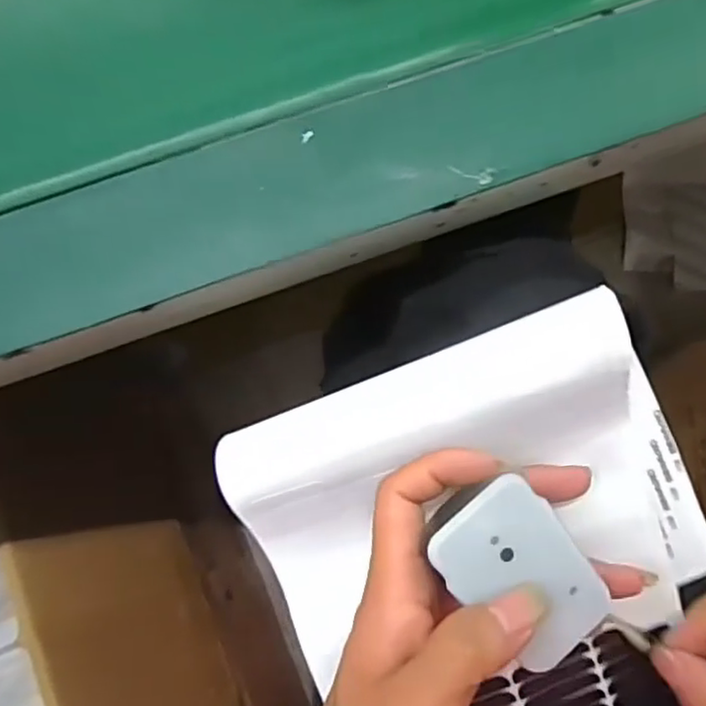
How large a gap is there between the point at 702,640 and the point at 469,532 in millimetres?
126

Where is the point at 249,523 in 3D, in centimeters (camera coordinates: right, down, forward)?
(-4.1, 7.2, 27.4)

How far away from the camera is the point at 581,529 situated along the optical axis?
279 mm

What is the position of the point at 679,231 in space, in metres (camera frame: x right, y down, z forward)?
(0.504, -0.182, 0.960)

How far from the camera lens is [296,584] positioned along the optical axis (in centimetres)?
28.6

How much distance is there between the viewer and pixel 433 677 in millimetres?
206

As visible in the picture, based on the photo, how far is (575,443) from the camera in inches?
10.33

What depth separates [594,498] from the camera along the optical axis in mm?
278

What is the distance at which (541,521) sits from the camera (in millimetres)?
224

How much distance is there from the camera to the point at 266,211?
27.1cm

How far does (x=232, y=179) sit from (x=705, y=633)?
26.8 centimetres

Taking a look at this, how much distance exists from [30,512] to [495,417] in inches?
18.29

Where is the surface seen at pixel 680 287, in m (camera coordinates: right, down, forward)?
(0.497, -0.096, 0.942)

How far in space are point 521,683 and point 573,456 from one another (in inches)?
4.44

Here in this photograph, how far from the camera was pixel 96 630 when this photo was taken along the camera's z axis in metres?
0.569

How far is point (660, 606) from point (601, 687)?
0.158ft

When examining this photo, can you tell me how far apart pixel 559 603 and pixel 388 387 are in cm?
10.2

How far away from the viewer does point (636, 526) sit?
28.0 centimetres
